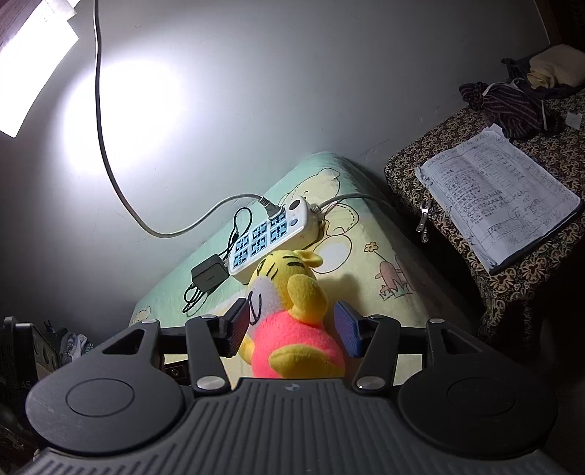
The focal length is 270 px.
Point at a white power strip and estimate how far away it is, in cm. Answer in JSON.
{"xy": [293, 230], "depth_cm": 39.1}
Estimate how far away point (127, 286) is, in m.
0.761
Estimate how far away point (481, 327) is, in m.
0.324
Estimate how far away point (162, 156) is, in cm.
55.5
